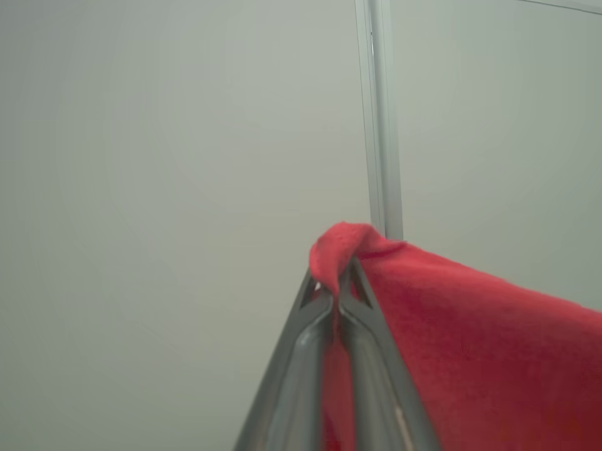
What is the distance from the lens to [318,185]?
57.7cm

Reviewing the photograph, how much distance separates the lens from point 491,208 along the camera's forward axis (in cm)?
63.9

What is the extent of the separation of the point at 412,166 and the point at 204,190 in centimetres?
39.0

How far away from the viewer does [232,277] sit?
553 mm

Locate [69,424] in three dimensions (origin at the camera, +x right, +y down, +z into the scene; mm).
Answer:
(-371, 320, 508)

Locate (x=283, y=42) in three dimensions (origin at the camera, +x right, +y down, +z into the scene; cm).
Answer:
(-2.9, -31.8, 55.0)

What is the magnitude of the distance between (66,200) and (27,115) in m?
0.132

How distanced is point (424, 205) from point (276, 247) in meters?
0.310

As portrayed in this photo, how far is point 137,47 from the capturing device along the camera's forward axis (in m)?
0.510

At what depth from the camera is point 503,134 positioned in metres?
0.630

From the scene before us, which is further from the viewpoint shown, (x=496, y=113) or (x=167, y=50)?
(x=496, y=113)

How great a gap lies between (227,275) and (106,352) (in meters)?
0.223

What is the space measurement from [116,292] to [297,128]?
40.5 centimetres

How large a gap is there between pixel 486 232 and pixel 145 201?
26.52 inches

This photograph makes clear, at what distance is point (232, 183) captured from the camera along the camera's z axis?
21.58 inches

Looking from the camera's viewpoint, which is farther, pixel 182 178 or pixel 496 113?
pixel 496 113

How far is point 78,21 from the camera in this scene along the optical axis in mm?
492

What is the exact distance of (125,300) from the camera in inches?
20.54

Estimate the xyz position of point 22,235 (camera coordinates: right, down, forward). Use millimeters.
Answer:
(-410, 16, 491)

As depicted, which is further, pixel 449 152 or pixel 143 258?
pixel 449 152

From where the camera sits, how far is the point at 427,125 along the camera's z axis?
599 mm
